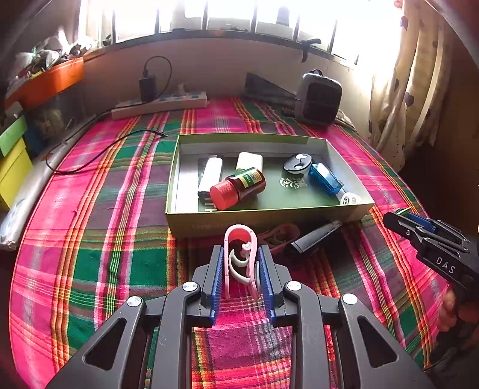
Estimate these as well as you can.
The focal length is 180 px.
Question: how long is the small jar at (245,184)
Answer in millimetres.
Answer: 62 mm

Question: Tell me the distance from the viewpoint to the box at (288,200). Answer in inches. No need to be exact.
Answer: 9 in

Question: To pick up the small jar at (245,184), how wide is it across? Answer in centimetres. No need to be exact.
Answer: 3 cm

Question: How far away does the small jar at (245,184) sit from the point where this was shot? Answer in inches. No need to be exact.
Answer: 7 in

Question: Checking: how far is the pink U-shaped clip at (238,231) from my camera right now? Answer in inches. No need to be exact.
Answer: 5 in

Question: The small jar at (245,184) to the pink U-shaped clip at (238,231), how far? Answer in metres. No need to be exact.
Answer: 0.08 m

